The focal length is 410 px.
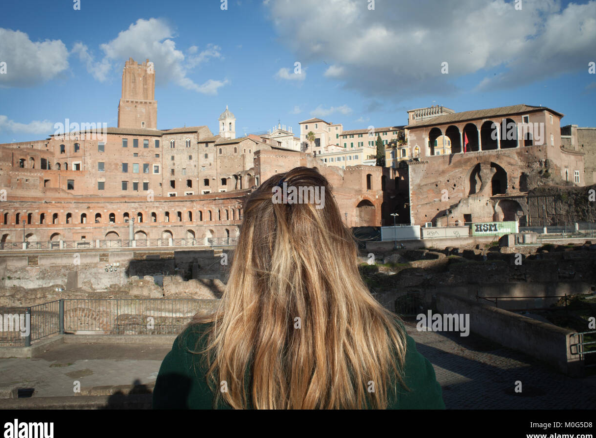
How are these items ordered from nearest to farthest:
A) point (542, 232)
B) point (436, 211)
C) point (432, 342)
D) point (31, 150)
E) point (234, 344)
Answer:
point (234, 344)
point (432, 342)
point (542, 232)
point (436, 211)
point (31, 150)

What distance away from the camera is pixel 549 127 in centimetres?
4492

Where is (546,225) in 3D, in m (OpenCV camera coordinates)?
(24.30, 0.67, 39.64)

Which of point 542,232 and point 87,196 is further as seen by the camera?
point 87,196

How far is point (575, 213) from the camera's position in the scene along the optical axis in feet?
126

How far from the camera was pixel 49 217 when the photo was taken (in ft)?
167

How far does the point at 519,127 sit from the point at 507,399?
153 feet

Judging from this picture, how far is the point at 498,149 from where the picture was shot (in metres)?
46.5

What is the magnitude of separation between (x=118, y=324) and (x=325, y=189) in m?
12.1

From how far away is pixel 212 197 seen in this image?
56318 millimetres

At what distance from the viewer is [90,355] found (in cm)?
982

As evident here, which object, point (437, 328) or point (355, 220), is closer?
point (437, 328)

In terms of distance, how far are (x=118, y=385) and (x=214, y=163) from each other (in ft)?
196

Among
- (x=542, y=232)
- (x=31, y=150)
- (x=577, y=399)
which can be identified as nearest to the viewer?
(x=577, y=399)

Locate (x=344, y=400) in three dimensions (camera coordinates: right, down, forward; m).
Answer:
(0.18, 0.68, 1.53)

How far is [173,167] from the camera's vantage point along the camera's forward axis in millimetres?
65132

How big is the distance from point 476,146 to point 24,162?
202 feet

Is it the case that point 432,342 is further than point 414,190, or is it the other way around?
point 414,190

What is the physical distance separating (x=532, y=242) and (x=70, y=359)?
31165 mm

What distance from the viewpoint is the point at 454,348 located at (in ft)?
35.5

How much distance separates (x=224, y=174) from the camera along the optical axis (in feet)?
210

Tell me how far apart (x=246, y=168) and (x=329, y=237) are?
6145 centimetres

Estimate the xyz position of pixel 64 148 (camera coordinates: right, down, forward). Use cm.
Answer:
(-3577, -1079, 6205)
